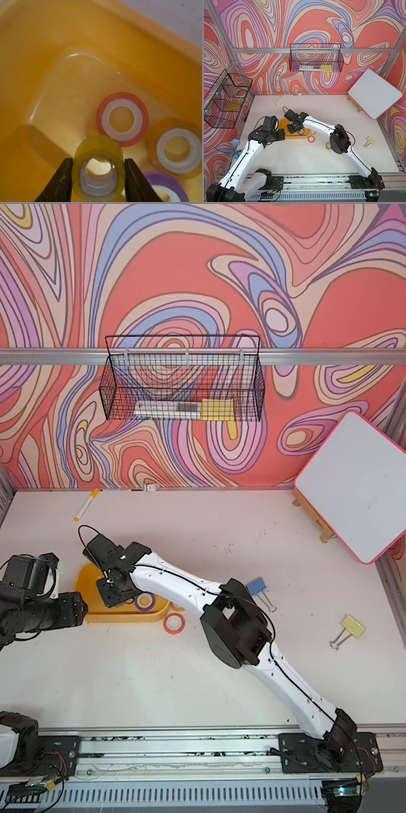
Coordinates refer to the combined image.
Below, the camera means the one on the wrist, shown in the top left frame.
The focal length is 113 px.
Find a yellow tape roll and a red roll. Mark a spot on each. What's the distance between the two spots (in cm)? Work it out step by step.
Yellow tape roll: at (98, 145), depth ≈ 8.4 cm
Red roll: at (122, 104), depth ≈ 11.7 cm
Offset across the image ≈ 3.6 cm
Depth offset = 11.7 − 8.4 = 3.3 cm
Straight-line distance = √(offset across the image² + depth offset²) = √(3.6² + 3.3²) = 4.9 cm
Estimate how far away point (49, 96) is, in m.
0.133
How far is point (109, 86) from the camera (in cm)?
12.2
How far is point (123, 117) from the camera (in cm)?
12.1
